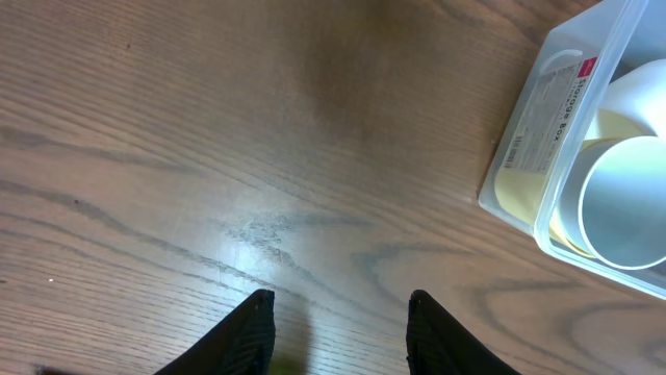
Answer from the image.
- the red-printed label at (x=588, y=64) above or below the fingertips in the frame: above
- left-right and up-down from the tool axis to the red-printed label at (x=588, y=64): right by 0.156 metres; up by 0.051 metres
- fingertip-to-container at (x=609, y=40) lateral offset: right by 0.158 metres
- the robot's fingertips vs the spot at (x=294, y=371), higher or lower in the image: higher
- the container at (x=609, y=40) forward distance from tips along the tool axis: 0.141 metres
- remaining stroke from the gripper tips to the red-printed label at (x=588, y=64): 0.149 metres
